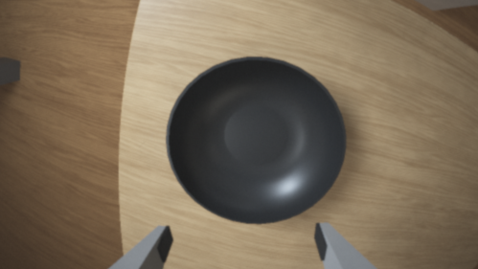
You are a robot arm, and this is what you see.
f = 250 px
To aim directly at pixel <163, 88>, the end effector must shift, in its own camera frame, up.
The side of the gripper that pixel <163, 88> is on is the left.
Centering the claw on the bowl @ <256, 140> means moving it 1 centimetre to the right and 1 centimetre up.
